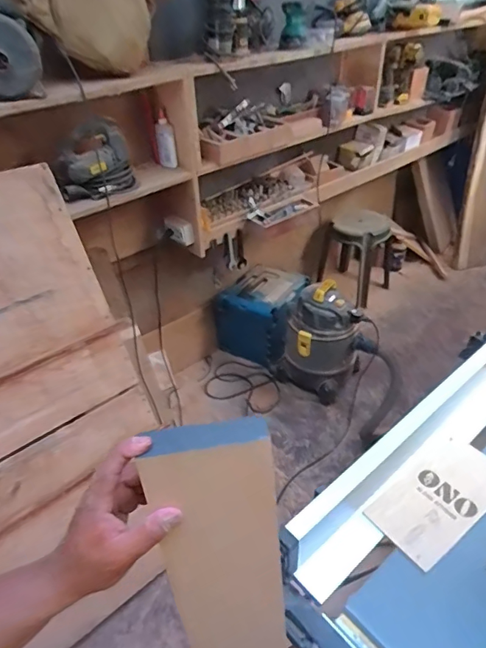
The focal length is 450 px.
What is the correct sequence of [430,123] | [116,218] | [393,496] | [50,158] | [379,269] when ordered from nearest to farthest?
[393,496] → [50,158] → [116,218] → [430,123] → [379,269]

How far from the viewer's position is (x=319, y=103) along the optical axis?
179.6 cm

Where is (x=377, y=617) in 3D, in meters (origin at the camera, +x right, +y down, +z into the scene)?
(0.166, 0.362, 0.543)

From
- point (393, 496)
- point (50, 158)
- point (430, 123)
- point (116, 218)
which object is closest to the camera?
point (393, 496)

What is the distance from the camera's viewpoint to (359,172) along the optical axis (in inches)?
82.05

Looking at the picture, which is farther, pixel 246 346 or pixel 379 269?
pixel 379 269

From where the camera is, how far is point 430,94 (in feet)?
6.939

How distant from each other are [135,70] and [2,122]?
0.366 meters

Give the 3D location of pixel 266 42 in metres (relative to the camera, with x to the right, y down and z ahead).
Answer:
(0.075, -0.894, 1.481)

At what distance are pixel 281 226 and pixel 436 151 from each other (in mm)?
1284

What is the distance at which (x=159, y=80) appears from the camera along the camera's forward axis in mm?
1223

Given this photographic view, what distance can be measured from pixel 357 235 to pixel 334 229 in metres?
0.120

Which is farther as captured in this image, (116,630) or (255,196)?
(255,196)

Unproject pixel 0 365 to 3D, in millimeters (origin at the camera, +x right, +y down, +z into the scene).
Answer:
(-574, 100, 1073)

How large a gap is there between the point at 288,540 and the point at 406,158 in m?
2.165

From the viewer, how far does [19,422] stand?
1.117 metres

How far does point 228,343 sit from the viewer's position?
2.204 metres

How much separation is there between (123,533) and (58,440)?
35.32 inches

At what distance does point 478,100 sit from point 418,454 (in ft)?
7.559

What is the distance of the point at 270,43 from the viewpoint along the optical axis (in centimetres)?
149.3

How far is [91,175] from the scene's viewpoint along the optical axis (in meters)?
1.271

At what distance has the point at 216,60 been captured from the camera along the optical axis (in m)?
1.286

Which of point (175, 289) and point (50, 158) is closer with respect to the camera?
point (50, 158)
